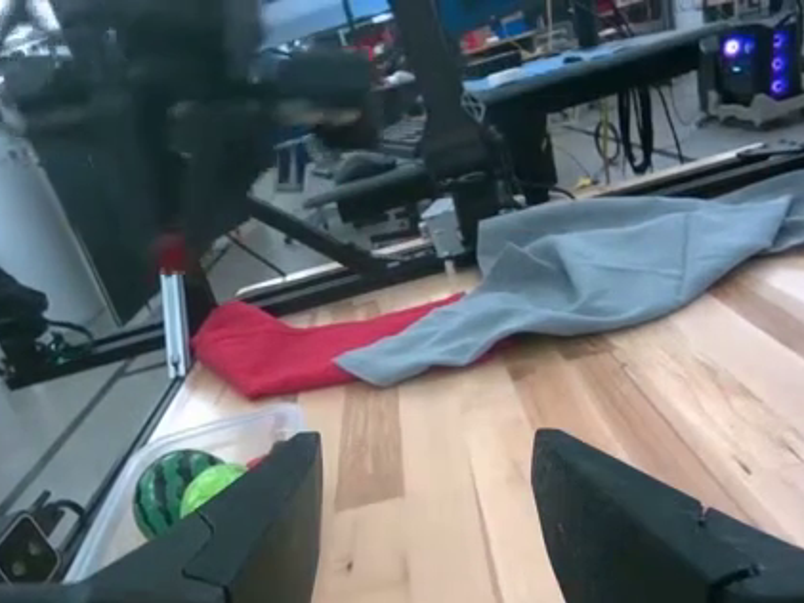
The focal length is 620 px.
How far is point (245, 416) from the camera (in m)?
0.530
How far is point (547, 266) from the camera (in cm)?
58.6
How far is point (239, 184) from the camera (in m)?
0.310
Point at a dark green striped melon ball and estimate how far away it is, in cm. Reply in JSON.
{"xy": [180, 466], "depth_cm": 36.1}
